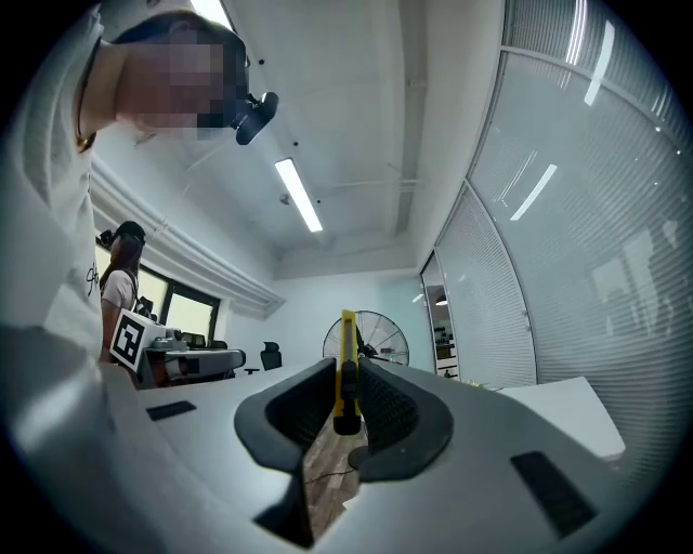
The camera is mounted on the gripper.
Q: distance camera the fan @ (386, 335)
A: 1.36 metres
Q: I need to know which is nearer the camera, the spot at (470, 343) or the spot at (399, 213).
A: the spot at (470, 343)
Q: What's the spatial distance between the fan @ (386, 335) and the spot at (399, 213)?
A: 2.65 metres
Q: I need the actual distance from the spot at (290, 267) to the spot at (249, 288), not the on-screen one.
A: 1.20 metres
